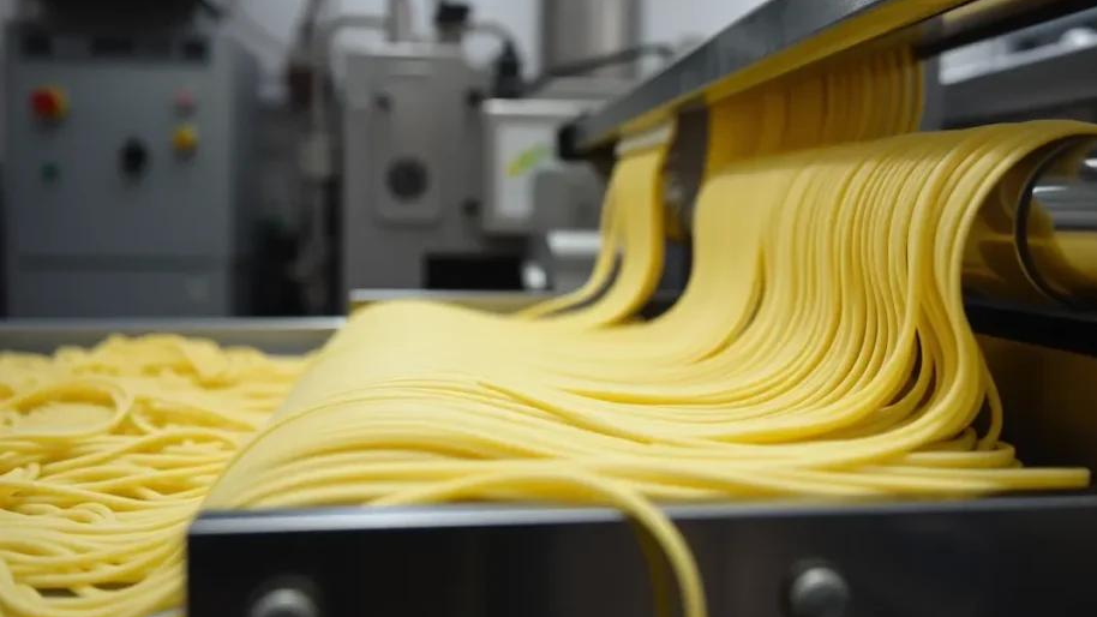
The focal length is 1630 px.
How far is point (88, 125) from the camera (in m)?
2.877
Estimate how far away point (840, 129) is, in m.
1.583
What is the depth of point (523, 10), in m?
3.548
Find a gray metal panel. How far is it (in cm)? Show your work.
Pixel: (425, 139)
Edge pixels: (403, 287), (415, 43)
Apparent size = √((415 - 403)² + (287 - 43)²) = 244 px
Actual size ≈ 41.3 cm
Depth = focal length × actual size / apparent size = 1630 × 41.3 / 244 = 275.9 cm
